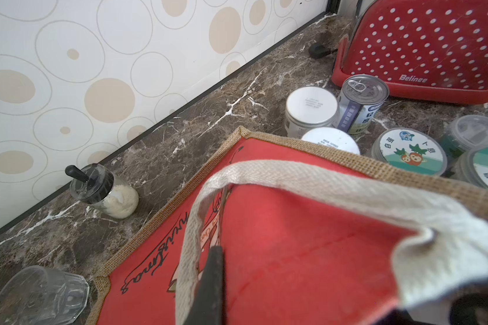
If the toaster were nudged slightly rightward in the image, would it get farther sideways from the shaker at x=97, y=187?
Answer:
yes
If the photo were read like a map with north at the top, which of the shaker or the toaster would be further south?
Answer:
the shaker
In a swap of the toaster and the shaker, is the shaker's trip across the image toward the left or right?
Answer:
right
Right or left: which direction should I push the tin at x=364, y=92 to widen its gap from the photo's centre line?
Answer:
right
Reading the picture as a north-up map, is the shaker further south than the toaster?
Answer:
yes
